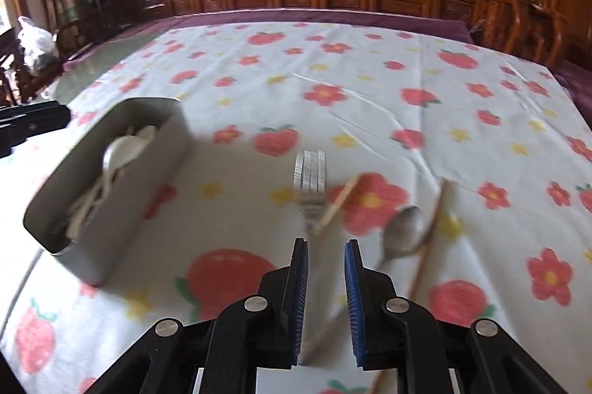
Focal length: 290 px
The true width of the metal fork at (310,163) is 2.6 cm.
Of the chopstick at (425,247) and the metal fork at (310,163), the one with the larger depth is the metal fork.
Measured in 3D, the distance from the chopstick at (425,247) to the metal fork at (310,163) is 13.3 cm.
